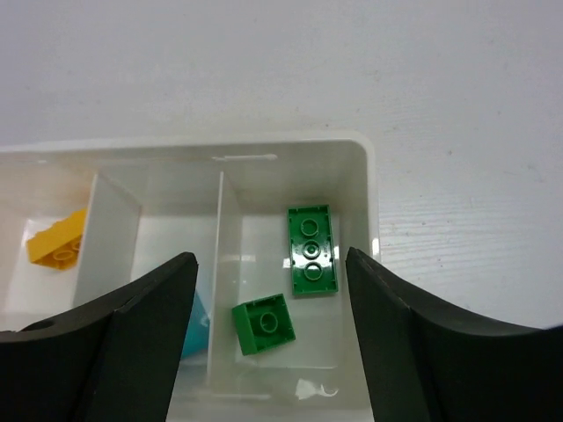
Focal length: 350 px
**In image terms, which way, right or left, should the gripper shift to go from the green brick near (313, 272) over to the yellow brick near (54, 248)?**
left

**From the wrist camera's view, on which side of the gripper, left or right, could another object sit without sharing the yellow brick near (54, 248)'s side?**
right

